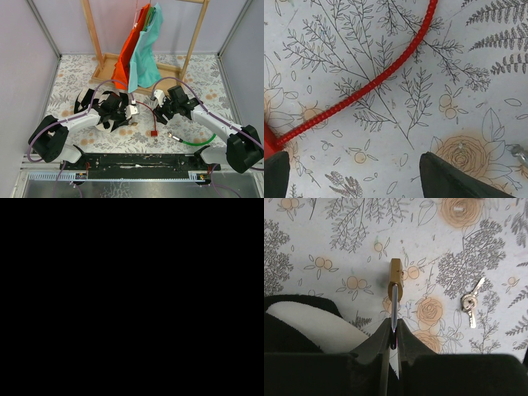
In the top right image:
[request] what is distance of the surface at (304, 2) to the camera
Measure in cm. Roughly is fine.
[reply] around 21 cm
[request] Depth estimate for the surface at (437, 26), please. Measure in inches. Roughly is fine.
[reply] around 9 in
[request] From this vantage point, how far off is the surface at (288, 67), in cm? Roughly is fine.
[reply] around 21 cm
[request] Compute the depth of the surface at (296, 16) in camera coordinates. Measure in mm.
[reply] around 207 mm
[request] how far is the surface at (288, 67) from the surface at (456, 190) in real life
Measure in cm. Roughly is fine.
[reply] around 16 cm
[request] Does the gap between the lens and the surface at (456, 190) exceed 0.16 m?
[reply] no
